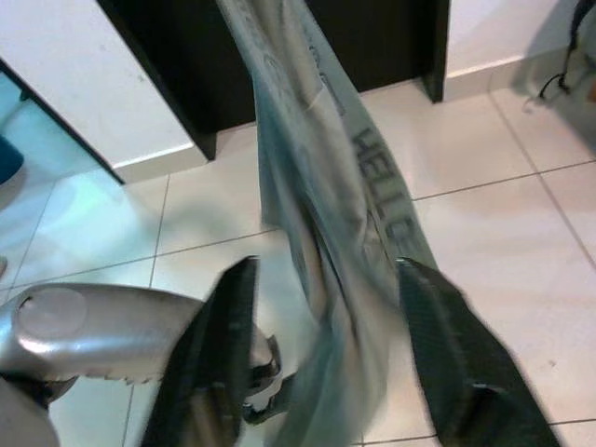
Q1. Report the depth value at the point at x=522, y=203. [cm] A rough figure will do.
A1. 91

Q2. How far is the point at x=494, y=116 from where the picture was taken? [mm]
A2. 1079

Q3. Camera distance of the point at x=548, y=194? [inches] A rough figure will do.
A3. 36

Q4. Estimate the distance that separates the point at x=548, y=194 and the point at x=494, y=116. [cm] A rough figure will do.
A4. 30

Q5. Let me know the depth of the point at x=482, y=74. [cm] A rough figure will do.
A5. 108

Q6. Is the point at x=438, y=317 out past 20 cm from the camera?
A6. No.

